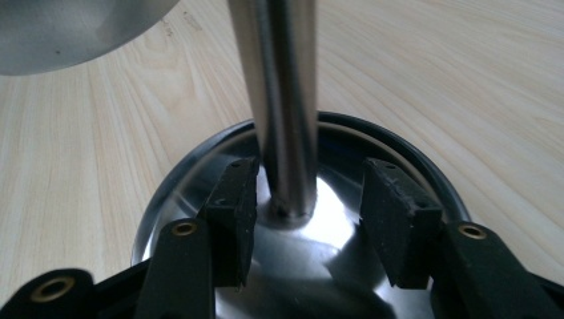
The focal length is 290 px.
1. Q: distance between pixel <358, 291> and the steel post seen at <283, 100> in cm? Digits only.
6.2
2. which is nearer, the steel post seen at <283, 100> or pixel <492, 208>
steel post seen at <283, 100>
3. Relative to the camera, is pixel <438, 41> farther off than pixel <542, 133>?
Yep
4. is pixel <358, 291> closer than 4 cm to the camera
Nope
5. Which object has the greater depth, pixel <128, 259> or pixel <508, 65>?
pixel <508, 65>
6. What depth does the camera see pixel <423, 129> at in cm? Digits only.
16.3
